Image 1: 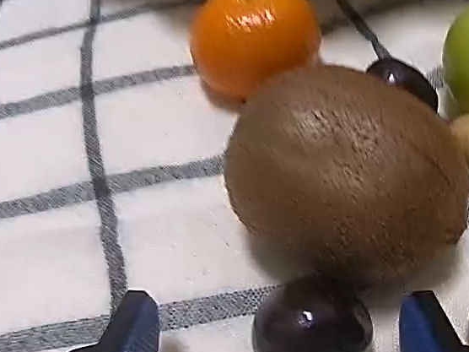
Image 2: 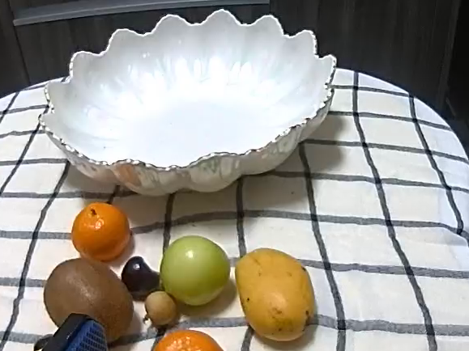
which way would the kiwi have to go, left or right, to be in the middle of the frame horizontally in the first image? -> Left
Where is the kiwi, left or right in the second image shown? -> Left
